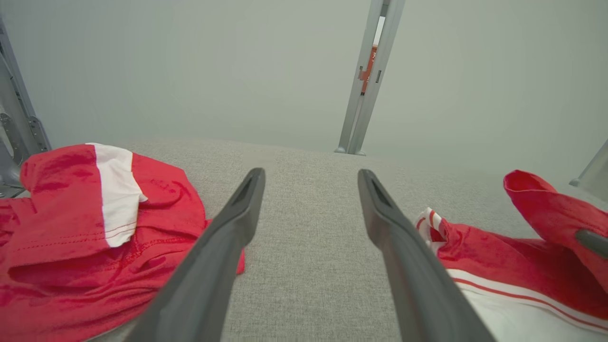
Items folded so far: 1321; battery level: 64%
**Please estimate how far the garment located at x=499, y=266 lies from point x=59, y=201. (in cm) Leave out the unit.**
41.9

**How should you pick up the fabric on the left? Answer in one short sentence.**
Pinch a fold of the cloth gently and lift it slowly so it doesn't snag.

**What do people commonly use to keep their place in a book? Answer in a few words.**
A bookmark

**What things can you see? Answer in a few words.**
Red and white cloth, gripper fingers, grey surface, metal posts, pale wall

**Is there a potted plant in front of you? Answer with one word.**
No

**Estimate the distance from the camera to the garment located at x=499, y=266. (in cm) Leave out the unit.**
22.5

**which one is more distant point x=174, y=161 or point x=552, y=274**
point x=174, y=161

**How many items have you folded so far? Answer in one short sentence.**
I have folded 1321 items so far.

**Would you say point x=333, y=208 or point x=59, y=201 is farther from the camera?**
point x=333, y=208

